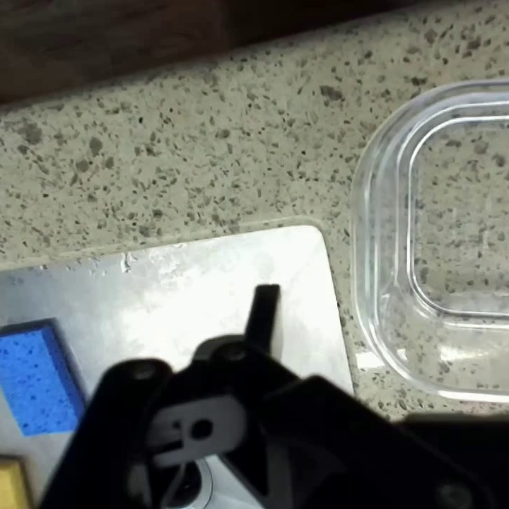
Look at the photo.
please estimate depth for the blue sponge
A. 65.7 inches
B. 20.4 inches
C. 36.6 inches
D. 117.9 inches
B.
